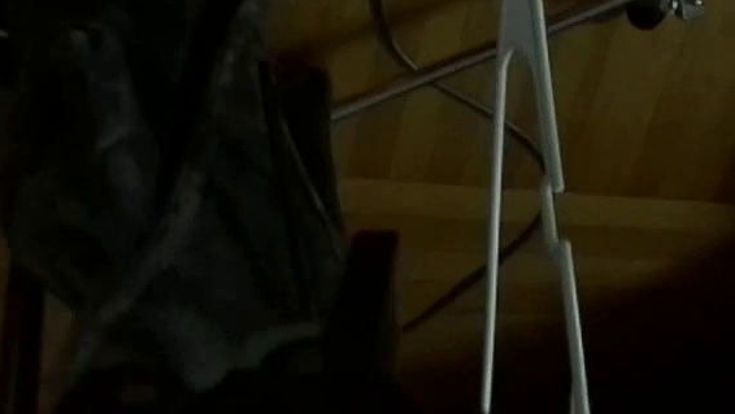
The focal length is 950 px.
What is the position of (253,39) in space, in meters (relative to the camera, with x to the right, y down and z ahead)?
(-0.063, -0.095, 0.543)

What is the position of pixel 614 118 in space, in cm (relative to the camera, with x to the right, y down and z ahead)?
(33.4, -11.9, 125.4)

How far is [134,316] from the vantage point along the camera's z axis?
375mm

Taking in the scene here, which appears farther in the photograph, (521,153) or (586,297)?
(586,297)

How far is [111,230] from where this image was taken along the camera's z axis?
0.383 metres

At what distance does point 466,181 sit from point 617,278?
32.0 centimetres

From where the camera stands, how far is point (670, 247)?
1393mm

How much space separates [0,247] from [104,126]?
2.663 ft

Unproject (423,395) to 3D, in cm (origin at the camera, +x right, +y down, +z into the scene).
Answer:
(8.5, 27.3, 139.9)

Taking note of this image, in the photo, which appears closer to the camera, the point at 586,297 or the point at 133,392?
the point at 133,392

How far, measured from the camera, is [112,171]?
1.214 ft

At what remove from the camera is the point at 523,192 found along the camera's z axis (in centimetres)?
127.5

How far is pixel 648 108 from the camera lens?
1.260 meters

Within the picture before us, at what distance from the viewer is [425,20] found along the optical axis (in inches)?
44.16

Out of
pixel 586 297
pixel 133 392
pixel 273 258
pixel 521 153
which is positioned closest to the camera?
pixel 133 392

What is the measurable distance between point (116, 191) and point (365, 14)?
76.8 cm

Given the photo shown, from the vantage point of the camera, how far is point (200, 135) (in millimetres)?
424

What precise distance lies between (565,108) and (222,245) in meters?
0.901

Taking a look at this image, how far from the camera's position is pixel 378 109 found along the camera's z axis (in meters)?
1.156

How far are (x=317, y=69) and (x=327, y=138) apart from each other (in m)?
0.121

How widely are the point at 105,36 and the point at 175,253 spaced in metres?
0.096

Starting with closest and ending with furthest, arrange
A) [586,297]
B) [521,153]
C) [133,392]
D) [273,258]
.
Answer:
1. [133,392]
2. [273,258]
3. [521,153]
4. [586,297]
